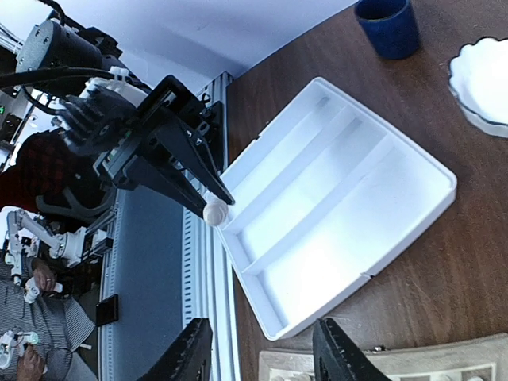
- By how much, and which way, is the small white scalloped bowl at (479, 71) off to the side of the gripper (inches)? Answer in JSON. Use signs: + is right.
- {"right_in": 11.3}
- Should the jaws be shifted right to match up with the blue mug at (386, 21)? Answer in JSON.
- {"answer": true}
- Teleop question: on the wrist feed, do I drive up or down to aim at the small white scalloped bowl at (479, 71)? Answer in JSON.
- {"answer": "up"}
